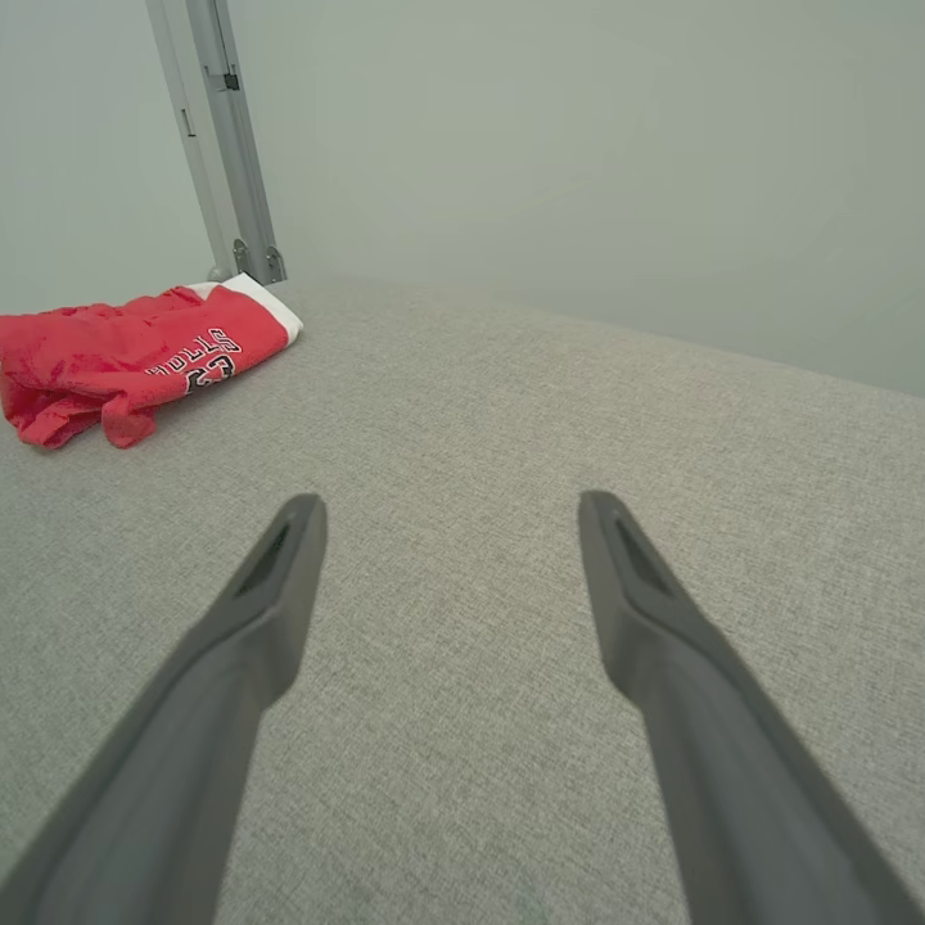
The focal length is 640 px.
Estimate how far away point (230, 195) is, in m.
0.99
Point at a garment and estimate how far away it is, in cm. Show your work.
Location: (98, 361)
Edge pixels: (0, 391), (292, 342)
Size in pixels = sqrt((292 - 0)^2 + (391 - 342)^2) = 296 px
True size ≈ 18.4 cm
Distance from the camera = focal length * true size / size in pixels = 640 * 18.4 / 296 = 39.8 cm
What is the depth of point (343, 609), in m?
0.26
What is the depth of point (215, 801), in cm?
6.7
